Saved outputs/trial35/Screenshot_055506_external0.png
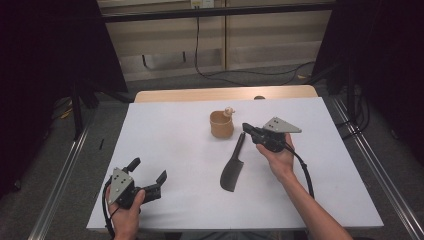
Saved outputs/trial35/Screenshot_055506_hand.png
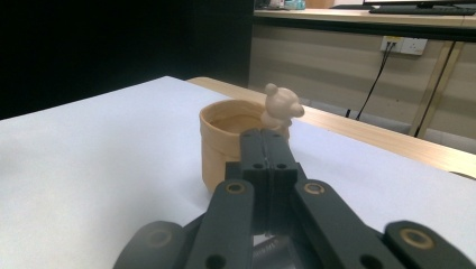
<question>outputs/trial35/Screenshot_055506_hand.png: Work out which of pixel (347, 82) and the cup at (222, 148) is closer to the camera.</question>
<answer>The cup at (222, 148).</answer>
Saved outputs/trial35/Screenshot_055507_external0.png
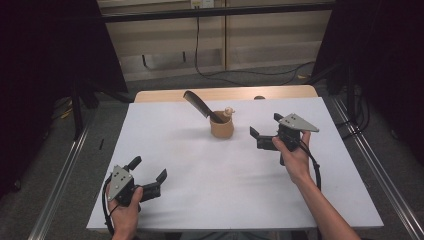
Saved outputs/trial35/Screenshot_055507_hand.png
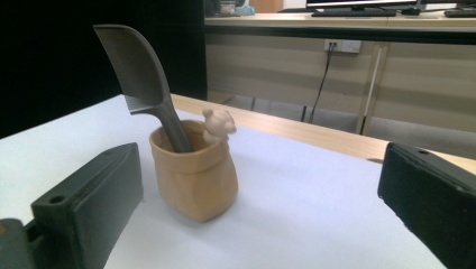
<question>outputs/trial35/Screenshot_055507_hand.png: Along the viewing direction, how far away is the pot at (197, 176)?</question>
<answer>Approx. 21.5 cm.</answer>
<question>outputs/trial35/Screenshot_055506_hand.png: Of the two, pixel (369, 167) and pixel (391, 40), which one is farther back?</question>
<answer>Pixel (391, 40).</answer>
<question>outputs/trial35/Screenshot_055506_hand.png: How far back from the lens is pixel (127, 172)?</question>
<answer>Approx. 26.3 cm.</answer>
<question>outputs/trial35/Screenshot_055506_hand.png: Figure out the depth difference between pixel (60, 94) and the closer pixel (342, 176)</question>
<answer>Approx. 40.4 cm.</answer>
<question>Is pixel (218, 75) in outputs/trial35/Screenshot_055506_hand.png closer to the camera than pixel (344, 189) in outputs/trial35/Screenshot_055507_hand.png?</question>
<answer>Nope.</answer>
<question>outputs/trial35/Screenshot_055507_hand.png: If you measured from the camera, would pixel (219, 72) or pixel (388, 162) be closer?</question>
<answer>Pixel (388, 162).</answer>
